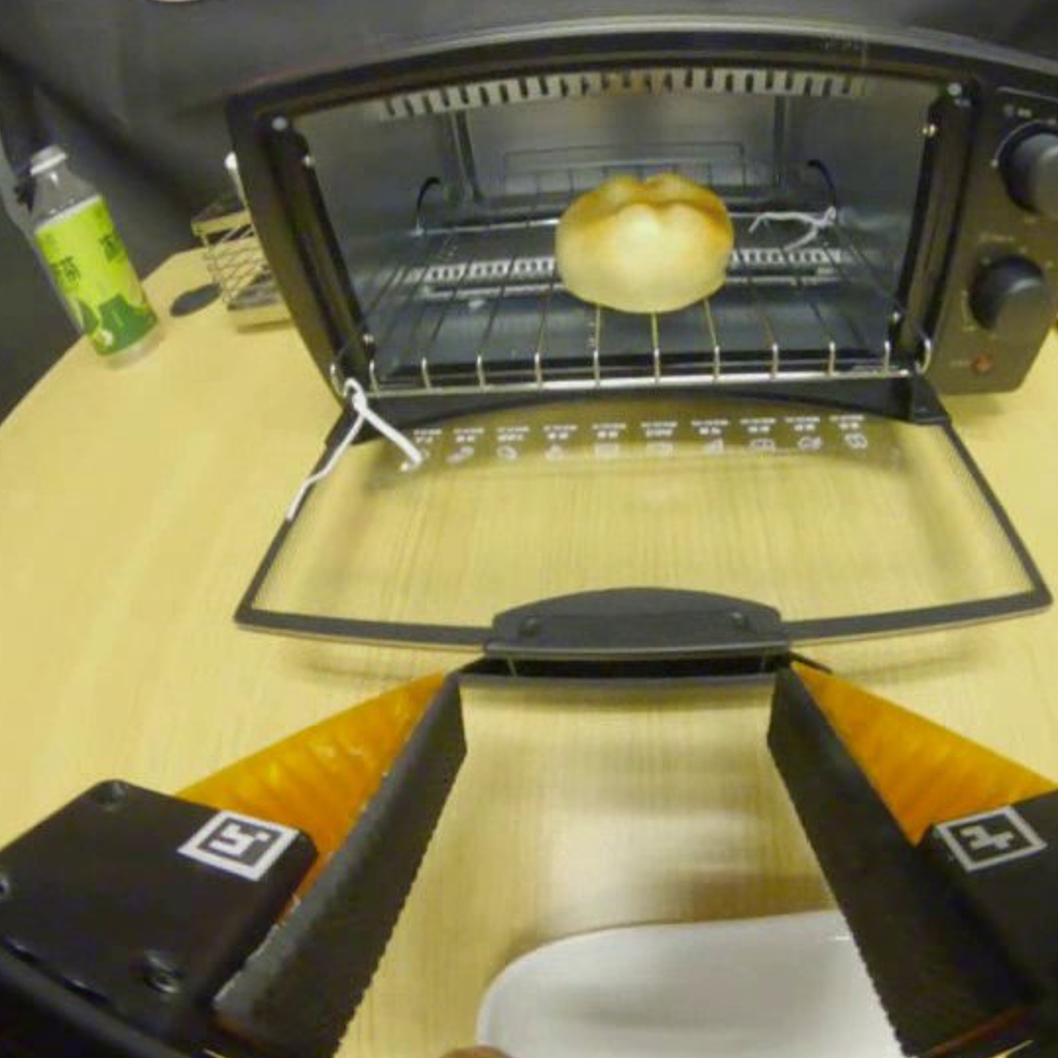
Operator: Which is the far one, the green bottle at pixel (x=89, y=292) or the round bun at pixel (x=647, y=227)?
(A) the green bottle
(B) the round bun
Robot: (A)
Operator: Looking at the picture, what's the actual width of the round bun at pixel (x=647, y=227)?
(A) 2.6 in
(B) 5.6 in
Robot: (A)
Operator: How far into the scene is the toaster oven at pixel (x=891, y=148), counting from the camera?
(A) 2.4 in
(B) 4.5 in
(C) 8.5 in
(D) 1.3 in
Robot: (C)
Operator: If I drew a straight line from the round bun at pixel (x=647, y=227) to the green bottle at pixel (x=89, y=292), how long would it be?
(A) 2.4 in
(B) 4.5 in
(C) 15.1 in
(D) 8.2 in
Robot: (C)
